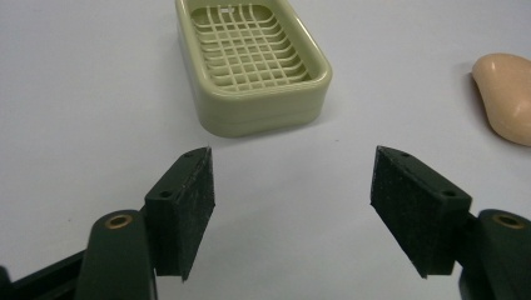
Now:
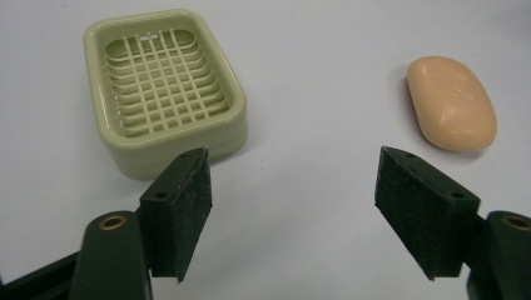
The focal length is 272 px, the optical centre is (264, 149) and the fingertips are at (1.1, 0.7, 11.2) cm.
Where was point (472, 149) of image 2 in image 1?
out of view
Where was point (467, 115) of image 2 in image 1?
out of view
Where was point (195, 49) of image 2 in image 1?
[273, 24]
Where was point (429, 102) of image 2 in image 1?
[503, 94]
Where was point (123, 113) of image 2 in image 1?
[211, 71]
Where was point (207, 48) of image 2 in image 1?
[287, 21]
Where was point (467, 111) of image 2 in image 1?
out of view
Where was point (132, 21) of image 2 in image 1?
out of view
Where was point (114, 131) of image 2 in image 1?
[209, 82]
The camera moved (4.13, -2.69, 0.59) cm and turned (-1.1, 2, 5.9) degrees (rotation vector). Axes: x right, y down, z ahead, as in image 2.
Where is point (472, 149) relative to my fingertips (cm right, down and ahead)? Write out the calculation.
Same point in image 1: out of view, so can't triangulate
Depth ≈ 18.3 cm
Right of the camera ≈ 14.2 cm
Down from the camera ≈ 0.0 cm
Offset = (right, down, depth) − fingertips = (14.2, 0.0, 18.3) − (1.1, 0.7, 11.2) = (13.1, -0.7, 7.1) cm
If I closed now, would that point be between the fingertips? no
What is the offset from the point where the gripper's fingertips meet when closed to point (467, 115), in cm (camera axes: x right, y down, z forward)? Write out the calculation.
Same point in image 1: out of view, so can't triangulate
Depth ≈ 18.4 cm
Right of the camera ≈ 13.9 cm
Down from the camera ≈ -2.3 cm
Offset = (right, down, depth) − fingertips = (13.9, -2.3, 18.4) − (1.1, 0.7, 11.2) = (12.8, -3.0, 7.2) cm
If I closed now, would that point be between the fingertips? no
